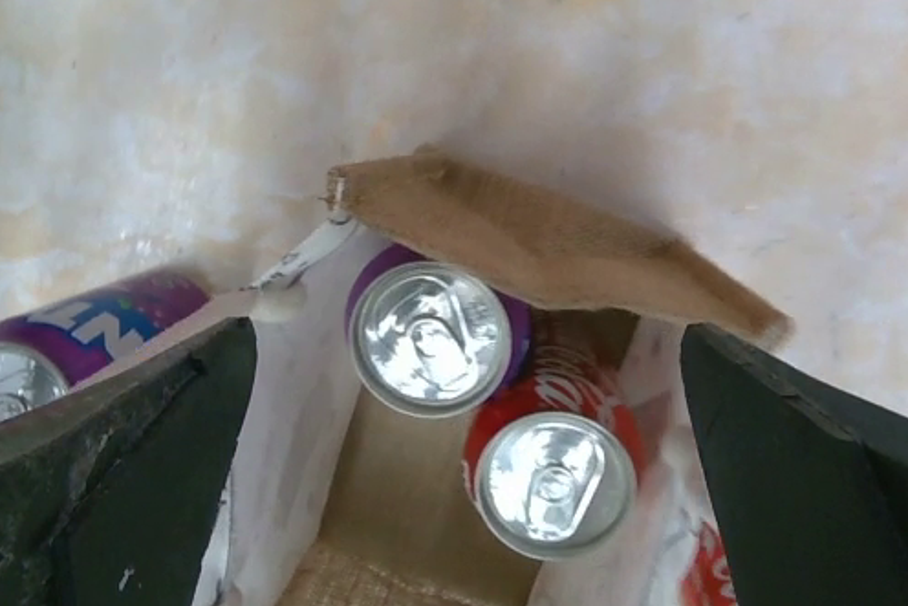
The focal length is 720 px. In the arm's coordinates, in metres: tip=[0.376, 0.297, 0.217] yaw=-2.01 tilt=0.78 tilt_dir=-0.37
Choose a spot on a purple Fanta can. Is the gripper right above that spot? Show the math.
Purple Fanta can: at (41, 352)
Where the gripper would land: (484, 288)
Offset right in the image ≈ -0.159 m
Offset up in the image ≈ -0.031 m
Image right, in the arm's axes = (cos(yaw), sin(yaw)) = (cos(-2.01), sin(-2.01)) = (-0.425, -0.905)
Image up, in the arm's axes = (-sin(yaw), cos(yaw)) = (0.905, -0.425)
Move = offset right × image right + offset up × image up = -0.159 × (-0.425, -0.905) + (-0.031) × (0.905, -0.425) = (0.040, 0.157) m
Goal = tip + move = (0.376, 0.297) + (0.040, 0.157) = (0.416, 0.454) m
Distance to move = √(0.040² + 0.157²) = 0.162 m
Lined up (within 0.02 m)? 0.162 ≥ 0.02, so no
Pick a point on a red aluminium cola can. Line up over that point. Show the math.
Red aluminium cola can: at (553, 453)
Where the gripper would land: (484, 288)
Offset right in the image ≈ 0.022 m
Offset up in the image ≈ -0.061 m
Image right, in the arm's axes = (cos(yaw), sin(yaw)) = (cos(-2.01), sin(-2.01)) = (-0.425, -0.905)
Image up, in the arm's axes = (-sin(yaw), cos(yaw)) = (0.905, -0.425)
Move = offset right × image right + offset up × image up = 0.022 × (-0.425, -0.905) + (-0.061) × (0.905, -0.425) = (-0.065, 0.006) m
Goal = tip + move = (0.376, 0.297) + (-0.065, 0.006) = (0.311, 0.303) m
Distance to move = √((-0.065)² + 0.006²) = 0.065 m
Lined up already (within 0.02 m)? 0.065 ≥ 0.02, so no
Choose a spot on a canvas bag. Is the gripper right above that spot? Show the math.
Canvas bag: at (334, 465)
Where the gripper would land: (484, 288)
Offset right in the image ≈ -0.085 m
Offset up in the image ≈ -0.116 m
Image right, in the arm's axes = (cos(yaw), sin(yaw)) = (cos(-2.01), sin(-2.01)) = (-0.425, -0.905)
Image up, in the arm's axes = (-sin(yaw), cos(yaw)) = (0.905, -0.425)
Move = offset right × image right + offset up × image up = -0.085 × (-0.425, -0.905) + (-0.116) × (0.905, -0.425) = (-0.069, 0.126) m
Goal = tip + move = (0.376, 0.297) + (-0.069, 0.126) = (0.307, 0.423) m
Distance to move = √((-0.069)² + 0.126²) = 0.144 m
Lined up (within 0.02 m)? 0.144 ≥ 0.02, so no
